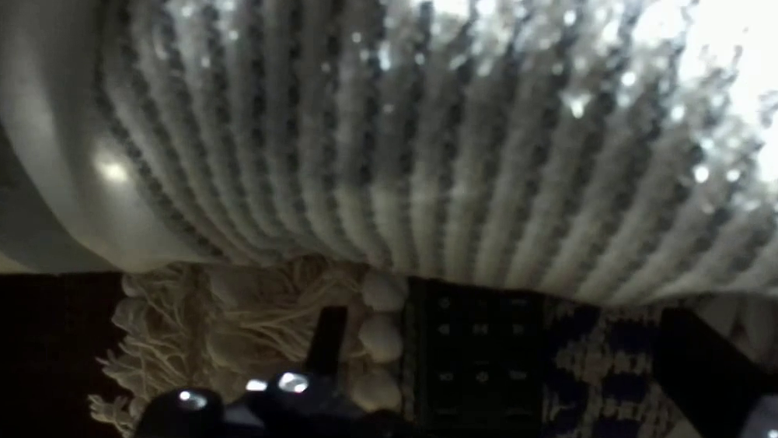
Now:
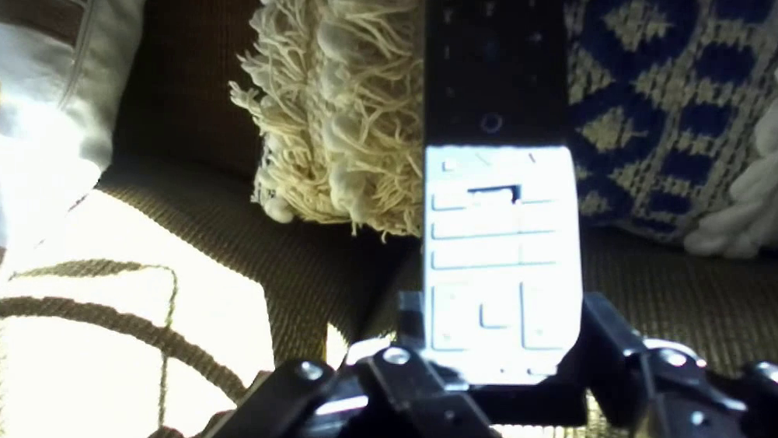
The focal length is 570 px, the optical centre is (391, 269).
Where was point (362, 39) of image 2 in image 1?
[260, 343]
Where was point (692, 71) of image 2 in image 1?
[606, 345]
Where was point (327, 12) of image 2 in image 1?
[215, 316]
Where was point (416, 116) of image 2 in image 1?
hidden
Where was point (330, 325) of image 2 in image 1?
out of view
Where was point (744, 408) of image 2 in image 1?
on the gripper
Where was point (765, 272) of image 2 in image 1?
out of view
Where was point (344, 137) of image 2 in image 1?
out of view
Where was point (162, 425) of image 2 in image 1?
out of view
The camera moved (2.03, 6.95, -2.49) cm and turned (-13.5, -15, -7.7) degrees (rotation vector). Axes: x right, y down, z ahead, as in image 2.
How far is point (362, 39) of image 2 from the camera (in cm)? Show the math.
In image 1: (260, 343)
Lens distortion: small
Corrected for the turn = (260, 343) rotated by (13.5, 15, 7.7) degrees = (412, 200)
Shift in y = 200 - 39 = 161 px
Pixels from centre = 200 - 269 = -69 px
Depth = (focal length * move down - pixels from centre * move ahead) / shift = (570 * 6.95 - (-69) * (-2.49)) / 161 = (3961.5 - 171.81) / 161 = 3789.69 / 161 = 23.5 cm
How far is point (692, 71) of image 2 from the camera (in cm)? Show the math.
In image 1: (606, 345)
Lens distortion: small
Corrected for the turn = (606, 345) rotated by (13.5, 15, 7.7) degrees = (791, 254)
Shift in y = 254 - 71 = 183 px
Pixels from centre = 254 - 269 = -15 px
Depth = (focal length * move down - pixels from centre * move ahead) / shift = (570 * 6.95 - (-15) * (-2.49)) / 183 = (3961.5 - 37.35) / 183 = 3924.15 / 183 = 21.4 cm
